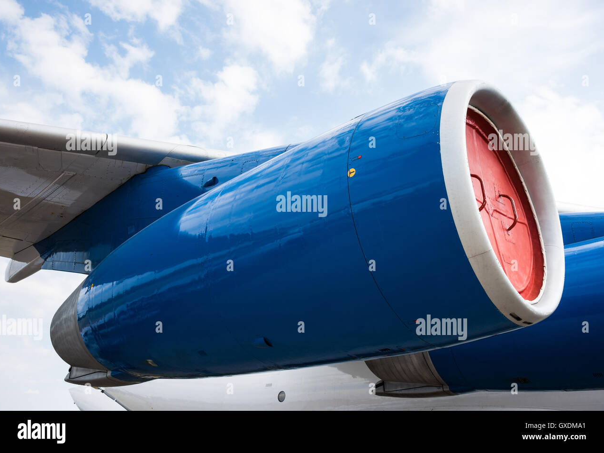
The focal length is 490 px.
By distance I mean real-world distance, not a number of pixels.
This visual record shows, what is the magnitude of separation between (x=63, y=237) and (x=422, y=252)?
17.0ft

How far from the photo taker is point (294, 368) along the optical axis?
3.66 meters

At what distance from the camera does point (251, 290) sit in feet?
10.6

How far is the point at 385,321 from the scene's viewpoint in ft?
9.24

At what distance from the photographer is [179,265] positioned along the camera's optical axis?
3.72 metres

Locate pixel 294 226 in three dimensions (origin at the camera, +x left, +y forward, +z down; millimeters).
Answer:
(47, 3025, 2)

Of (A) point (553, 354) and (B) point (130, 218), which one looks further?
(B) point (130, 218)

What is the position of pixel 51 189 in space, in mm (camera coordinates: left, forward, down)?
(2757, 5354, -410)

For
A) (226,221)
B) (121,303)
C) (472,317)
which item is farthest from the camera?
(121,303)

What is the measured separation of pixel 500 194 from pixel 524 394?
4.43 meters

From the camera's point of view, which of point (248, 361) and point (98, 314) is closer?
point (248, 361)

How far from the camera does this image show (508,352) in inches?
175

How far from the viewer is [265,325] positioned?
3275 mm

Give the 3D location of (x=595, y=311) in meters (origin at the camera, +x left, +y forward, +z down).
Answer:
(-2.46, 4.07, 0.71)

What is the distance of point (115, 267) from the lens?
440 cm

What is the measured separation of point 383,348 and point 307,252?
0.76 metres

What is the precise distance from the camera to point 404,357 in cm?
502

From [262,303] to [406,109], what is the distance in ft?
5.02

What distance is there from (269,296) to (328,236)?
62 centimetres

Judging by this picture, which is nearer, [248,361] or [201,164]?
[248,361]

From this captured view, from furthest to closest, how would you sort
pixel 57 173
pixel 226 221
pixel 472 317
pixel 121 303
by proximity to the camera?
1. pixel 57 173
2. pixel 121 303
3. pixel 226 221
4. pixel 472 317

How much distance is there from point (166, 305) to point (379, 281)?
1850mm

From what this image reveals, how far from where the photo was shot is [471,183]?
2.48 meters
